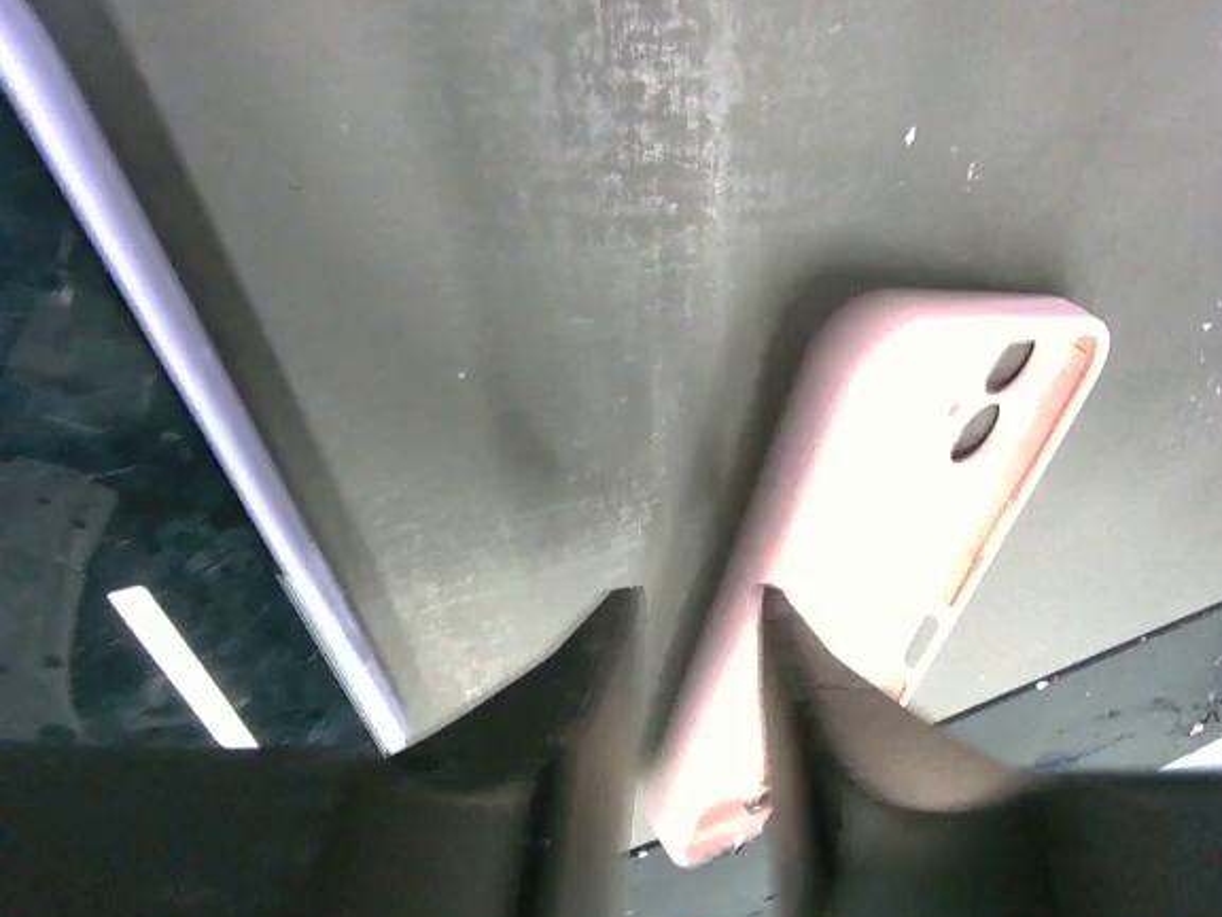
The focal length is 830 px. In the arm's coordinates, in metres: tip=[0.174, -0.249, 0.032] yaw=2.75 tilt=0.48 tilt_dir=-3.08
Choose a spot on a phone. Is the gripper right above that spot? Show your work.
Phone: pixel (936, 400)
Where the gripper would land: (647, 535)
Error right in the image ≈ 0.055 m
Error up in the image ≈ 0.023 m
Image right, in the arm's axes = (cos(yaw), sin(yaw)) = (cos(2.75), sin(2.75)) = (-0.924, 0.382)
Image up, in the arm's axes = (-sin(yaw), cos(yaw)) = (-0.382, -0.924)
Move = error right · image right + error up · image up = 0.055 · (-0.924, 0.382) + 0.023 · (-0.382, -0.924) = (-0.060, 0.000) m
Goal = tip + move = (0.174, -0.249) + (-0.060, 0.000) = (0.114, -0.249) m
Length of the move = √((-0.060)² + 0.000²) = 0.060 m
Lined up (within 0.02 m)? 0.060 ≥ 0.02, so no
